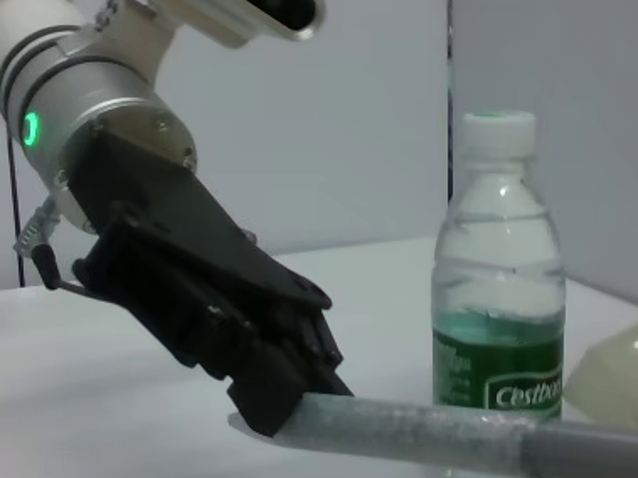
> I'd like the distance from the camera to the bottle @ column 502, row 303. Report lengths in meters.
Somewhere near 0.436 meters.
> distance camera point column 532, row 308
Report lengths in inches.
Estimated at 17.2 inches.
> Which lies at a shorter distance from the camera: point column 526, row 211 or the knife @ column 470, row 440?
The knife @ column 470, row 440.
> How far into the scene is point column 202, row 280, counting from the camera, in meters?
Roughly 0.362 meters from the viewpoint.
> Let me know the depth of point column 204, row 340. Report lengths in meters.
Somewhere near 0.350 meters.
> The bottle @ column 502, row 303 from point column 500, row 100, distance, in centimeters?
They're about 49.3 centimeters apart.
